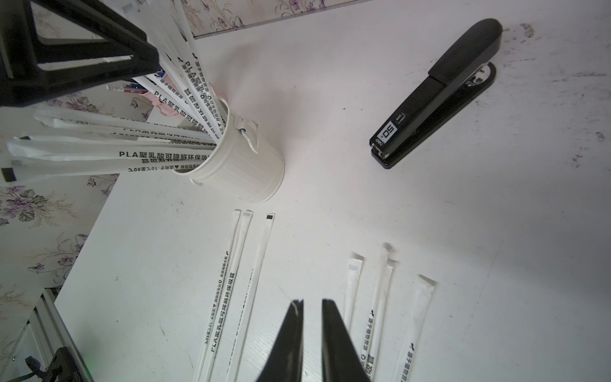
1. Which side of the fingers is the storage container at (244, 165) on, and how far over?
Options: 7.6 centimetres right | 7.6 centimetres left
7.6 centimetres left
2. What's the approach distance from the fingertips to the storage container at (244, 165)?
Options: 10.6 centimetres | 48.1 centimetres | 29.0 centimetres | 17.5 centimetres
17.5 centimetres
